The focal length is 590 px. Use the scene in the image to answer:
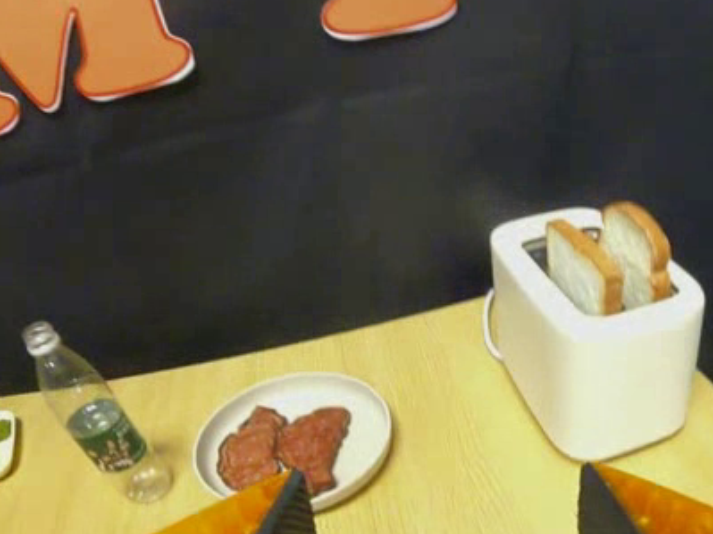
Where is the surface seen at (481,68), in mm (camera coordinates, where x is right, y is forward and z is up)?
(150, 654, 277)

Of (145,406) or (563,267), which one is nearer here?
(563,267)

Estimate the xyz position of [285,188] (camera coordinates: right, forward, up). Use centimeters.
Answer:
(-9.1, 71.0, 11.0)

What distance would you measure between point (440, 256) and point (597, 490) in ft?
2.19

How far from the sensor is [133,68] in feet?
2.00

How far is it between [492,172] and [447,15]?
0.24 meters

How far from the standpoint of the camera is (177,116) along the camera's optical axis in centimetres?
65.0

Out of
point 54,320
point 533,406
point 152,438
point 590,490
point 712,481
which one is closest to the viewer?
point 590,490

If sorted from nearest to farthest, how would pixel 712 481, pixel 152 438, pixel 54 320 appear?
pixel 712 481 < pixel 152 438 < pixel 54 320

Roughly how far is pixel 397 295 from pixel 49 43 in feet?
1.99

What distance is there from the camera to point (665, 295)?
0.36 meters

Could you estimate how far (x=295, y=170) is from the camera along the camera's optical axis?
27.58 inches

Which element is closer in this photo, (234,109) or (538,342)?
(538,342)

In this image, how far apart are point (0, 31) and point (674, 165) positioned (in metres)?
0.96

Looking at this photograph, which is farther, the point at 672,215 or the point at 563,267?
the point at 672,215

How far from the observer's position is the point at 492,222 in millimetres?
761

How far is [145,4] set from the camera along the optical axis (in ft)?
1.88

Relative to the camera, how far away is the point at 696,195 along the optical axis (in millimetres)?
774

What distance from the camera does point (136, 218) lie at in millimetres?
711

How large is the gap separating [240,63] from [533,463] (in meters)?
0.57

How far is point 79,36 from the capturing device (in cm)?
57.9

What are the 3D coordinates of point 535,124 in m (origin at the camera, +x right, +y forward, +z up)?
(0.230, 0.696, 0.210)

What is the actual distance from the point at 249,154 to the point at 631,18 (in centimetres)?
54.2
